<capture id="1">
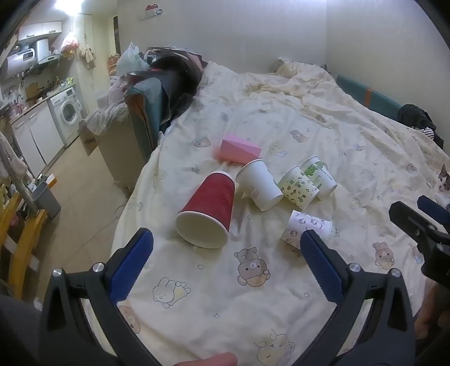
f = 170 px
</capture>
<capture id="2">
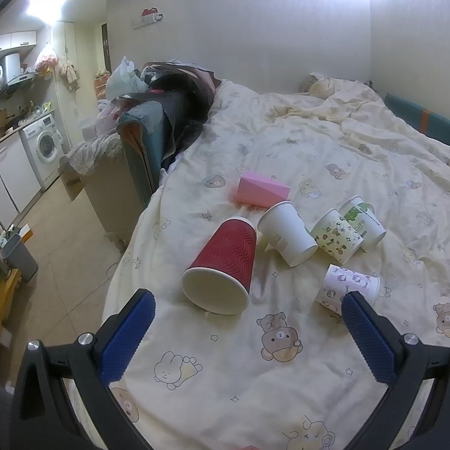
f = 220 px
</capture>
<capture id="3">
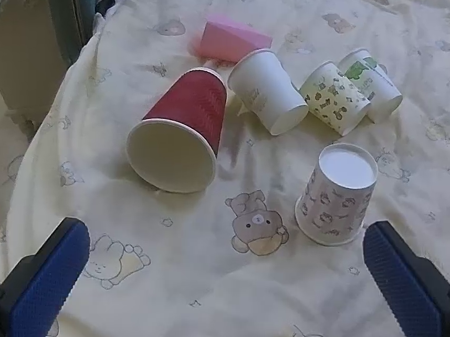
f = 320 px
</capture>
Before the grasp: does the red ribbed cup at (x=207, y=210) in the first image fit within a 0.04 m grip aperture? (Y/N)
N

